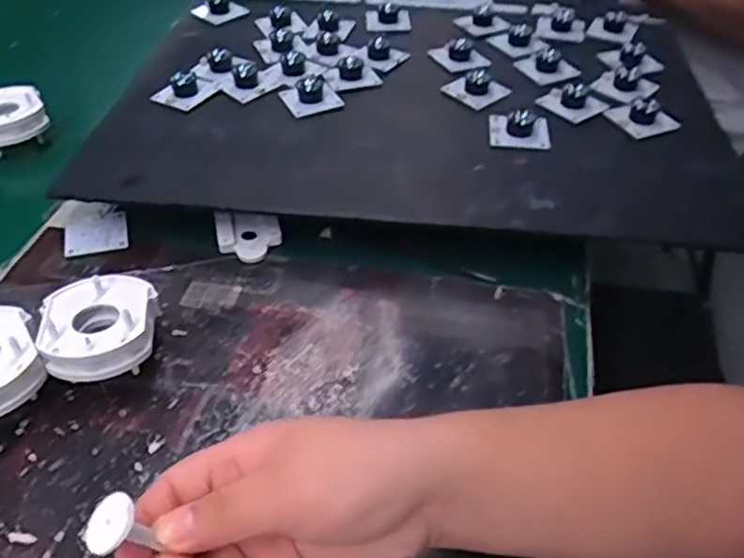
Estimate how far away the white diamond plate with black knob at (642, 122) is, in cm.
53.3
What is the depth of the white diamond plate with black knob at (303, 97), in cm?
55.8
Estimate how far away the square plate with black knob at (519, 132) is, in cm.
52.4
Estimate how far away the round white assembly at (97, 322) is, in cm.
39.8
